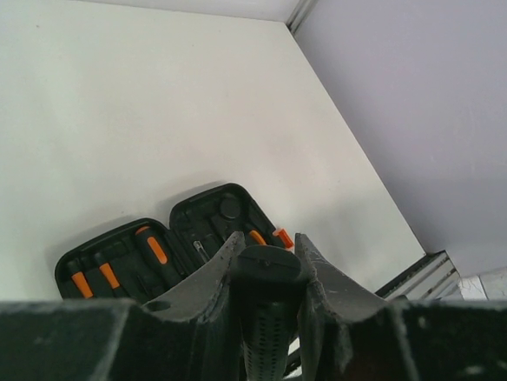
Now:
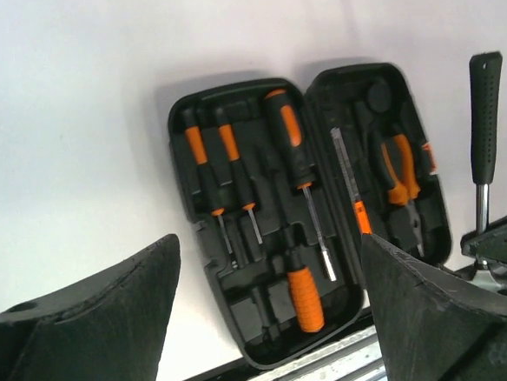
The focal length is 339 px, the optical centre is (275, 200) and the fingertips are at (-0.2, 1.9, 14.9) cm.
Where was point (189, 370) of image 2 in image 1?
out of view
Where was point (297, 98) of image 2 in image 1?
[159, 229]
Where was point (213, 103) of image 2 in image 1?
[93, 250]
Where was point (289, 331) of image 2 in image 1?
out of view
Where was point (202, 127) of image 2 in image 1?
[85, 270]
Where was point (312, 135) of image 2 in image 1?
[177, 251]
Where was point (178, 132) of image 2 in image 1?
[65, 280]
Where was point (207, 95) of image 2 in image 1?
[85, 246]
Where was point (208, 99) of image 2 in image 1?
[88, 249]
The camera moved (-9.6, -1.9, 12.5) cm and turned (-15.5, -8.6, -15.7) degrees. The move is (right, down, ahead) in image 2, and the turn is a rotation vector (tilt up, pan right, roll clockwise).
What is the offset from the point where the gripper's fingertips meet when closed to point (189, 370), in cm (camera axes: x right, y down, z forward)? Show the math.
Same point in image 1: out of view, so can't triangulate
Depth by eye ≈ 30.0 cm
Right of the camera = (x − centre x) × depth ÷ focal length = (189 − 275) × 30.0 ÷ 339 = -7.6 cm
Down from the camera = (y − centre y) × depth ÷ focal length = (370 − 200) × 30.0 ÷ 339 = 15.0 cm
From the fingertips = (right, down, depth) − fingertips = (-7.6, 15.0, 30.0) − (-0.2, 1.9, 14.9) = (-7.4, 13.1, 15.1) cm
Between the fingers? no
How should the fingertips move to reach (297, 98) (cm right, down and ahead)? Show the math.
Same point in image 1: (159, 229)
Lens distortion: small
Without the rotation = (159, 229) rotated by (15.5, 8.6, 15.7) degrees = (220, 113)
Parallax in x = 220 − 297 = -77 px
Pixels from centre = 220 − 275 = -55 px
Depth = (focal length × move right − pixels from centre × move ahead) ÷ parallax = (339 × (-9.6) − (-55) × 12.5) ÷ (-77) = (-3254.4 − (-687.5)) ÷ (-77) = -2566.9 ÷ (-77) = 33.3 cm
Right of the camera = (x − centre x) × depth ÷ focal length = (297 − 275) × 33.3 ÷ 339 = 2.2 cm
Down from the camera = (y − centre y) × depth ÷ focal length = (98 − 200) × 33.3 ÷ 339 = -10.0 cm
From the fingertips = (right, down, depth) − fingertips = (2.2, -10.0, 33.3) − (-0.2, 1.9, 14.9) = (2.4, -11.9, 18.4) cm
Between the fingers? no
